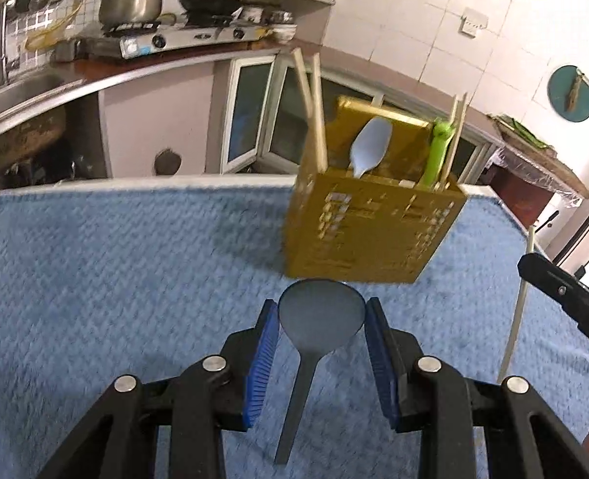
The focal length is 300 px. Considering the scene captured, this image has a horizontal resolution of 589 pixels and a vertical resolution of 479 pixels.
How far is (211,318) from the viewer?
0.258 m

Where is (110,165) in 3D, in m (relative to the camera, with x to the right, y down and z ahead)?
(-0.599, -0.233, 0.823)

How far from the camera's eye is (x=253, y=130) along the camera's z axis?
4.924ft

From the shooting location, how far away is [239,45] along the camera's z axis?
1107mm

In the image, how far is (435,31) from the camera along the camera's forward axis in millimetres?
1265

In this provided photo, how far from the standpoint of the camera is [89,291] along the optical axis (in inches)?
9.53

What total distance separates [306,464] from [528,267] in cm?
21.1

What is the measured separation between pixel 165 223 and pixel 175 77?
0.864 meters

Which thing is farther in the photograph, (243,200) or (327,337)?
(243,200)

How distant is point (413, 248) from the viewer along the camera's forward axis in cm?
29.3

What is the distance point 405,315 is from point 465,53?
168.8 cm

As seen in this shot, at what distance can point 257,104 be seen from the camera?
1.392 meters

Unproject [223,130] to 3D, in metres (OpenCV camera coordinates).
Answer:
(-0.323, -0.484, 1.268)

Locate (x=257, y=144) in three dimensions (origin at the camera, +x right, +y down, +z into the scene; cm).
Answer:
(-21.0, -52.1, 160.5)

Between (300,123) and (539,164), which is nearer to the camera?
(539,164)

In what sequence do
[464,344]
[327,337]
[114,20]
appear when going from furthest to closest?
[114,20] > [464,344] > [327,337]

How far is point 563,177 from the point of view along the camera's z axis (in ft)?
3.316

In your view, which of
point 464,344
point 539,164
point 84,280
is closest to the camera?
point 84,280

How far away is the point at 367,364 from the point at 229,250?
182 millimetres

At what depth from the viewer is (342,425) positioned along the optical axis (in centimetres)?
20.9

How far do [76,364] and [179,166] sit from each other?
3.703 feet

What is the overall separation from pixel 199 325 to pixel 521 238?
0.586 metres
